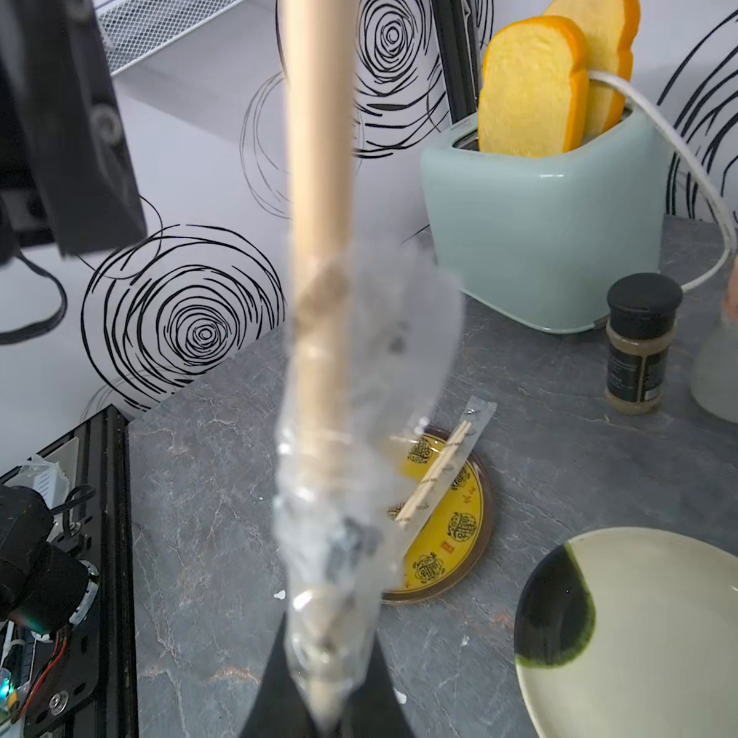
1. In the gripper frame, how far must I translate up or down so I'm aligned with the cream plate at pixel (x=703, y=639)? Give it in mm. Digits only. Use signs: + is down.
140
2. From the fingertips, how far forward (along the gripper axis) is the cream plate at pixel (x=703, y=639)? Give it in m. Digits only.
0.081
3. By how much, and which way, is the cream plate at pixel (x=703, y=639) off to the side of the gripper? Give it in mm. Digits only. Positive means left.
-210
